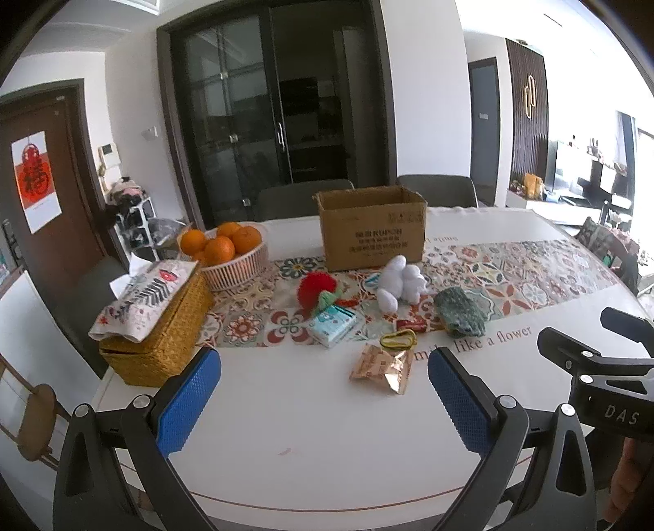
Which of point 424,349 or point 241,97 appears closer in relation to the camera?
point 424,349

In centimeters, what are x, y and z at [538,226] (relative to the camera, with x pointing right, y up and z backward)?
(83.5, 20.0, -70.1)

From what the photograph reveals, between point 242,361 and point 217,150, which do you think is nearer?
point 242,361

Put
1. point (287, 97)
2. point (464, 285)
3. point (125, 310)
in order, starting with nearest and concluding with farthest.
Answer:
point (125, 310)
point (464, 285)
point (287, 97)

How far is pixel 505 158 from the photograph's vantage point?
2.18m

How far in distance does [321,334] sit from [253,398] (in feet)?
0.48

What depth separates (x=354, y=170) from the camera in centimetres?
177.5

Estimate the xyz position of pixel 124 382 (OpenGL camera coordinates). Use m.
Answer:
(-0.394, -0.207, -0.348)

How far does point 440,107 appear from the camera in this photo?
1.27m

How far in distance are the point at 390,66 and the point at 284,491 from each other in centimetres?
190.4

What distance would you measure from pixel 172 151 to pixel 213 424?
1826 mm

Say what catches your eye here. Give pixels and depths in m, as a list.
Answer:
- open cardboard box [372,227]: 0.517 m
- white table [307,428]: 0.291 m
- shiny snack wrapper [382,367]: 0.323 m
- white plush toy [398,281]: 0.454 m
- cloth cover [145,297]: 0.327 m
- green knitted glove [457,312]: 0.393 m

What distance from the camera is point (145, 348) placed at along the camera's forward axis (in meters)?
0.30

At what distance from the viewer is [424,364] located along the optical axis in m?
0.35

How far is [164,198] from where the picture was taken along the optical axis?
5.258 ft

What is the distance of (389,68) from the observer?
1.14 metres

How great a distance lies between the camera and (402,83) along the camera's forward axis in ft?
3.93

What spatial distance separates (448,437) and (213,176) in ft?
6.47
